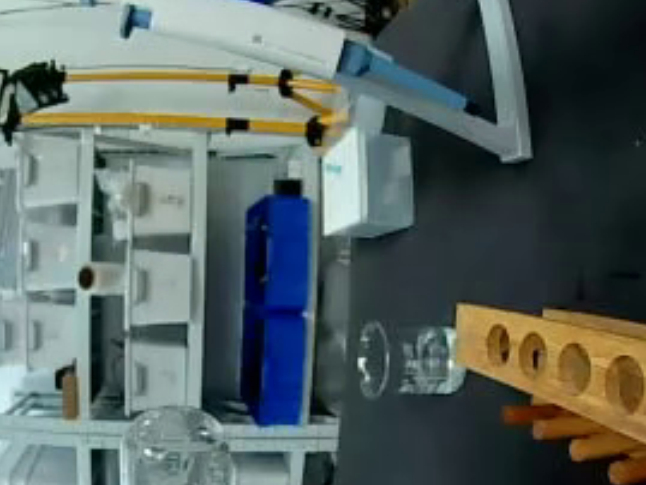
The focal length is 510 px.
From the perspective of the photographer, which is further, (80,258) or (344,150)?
(80,258)

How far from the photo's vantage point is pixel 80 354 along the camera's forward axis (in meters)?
1.649

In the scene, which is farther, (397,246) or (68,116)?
(68,116)

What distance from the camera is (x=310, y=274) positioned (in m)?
1.859

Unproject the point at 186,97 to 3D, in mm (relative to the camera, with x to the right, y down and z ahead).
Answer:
(-605, -702, 2277)

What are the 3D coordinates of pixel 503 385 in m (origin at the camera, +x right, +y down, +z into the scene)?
(0.146, 0.102, 0.370)

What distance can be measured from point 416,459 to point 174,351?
148.2 centimetres

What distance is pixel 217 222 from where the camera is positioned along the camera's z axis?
7.711 ft

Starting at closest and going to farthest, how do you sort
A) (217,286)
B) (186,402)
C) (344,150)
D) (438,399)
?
1. (438,399)
2. (344,150)
3. (186,402)
4. (217,286)

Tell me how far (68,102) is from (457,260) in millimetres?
2022

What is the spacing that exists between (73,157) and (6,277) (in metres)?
0.827

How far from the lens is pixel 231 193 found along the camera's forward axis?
237.5 cm

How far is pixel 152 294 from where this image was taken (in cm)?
166.9

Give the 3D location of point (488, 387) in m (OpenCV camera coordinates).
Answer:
(0.140, 0.109, 0.387)

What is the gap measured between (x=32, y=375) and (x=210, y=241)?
107.4 cm

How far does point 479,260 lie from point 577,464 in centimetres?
19.2

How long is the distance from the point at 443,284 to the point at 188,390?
1.525 meters

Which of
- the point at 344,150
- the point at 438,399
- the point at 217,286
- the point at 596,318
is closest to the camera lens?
the point at 596,318

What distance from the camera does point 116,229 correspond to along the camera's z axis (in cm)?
170.5

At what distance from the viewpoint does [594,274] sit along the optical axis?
28.7cm

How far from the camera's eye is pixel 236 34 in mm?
251

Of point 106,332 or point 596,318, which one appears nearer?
point 596,318

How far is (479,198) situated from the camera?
426mm
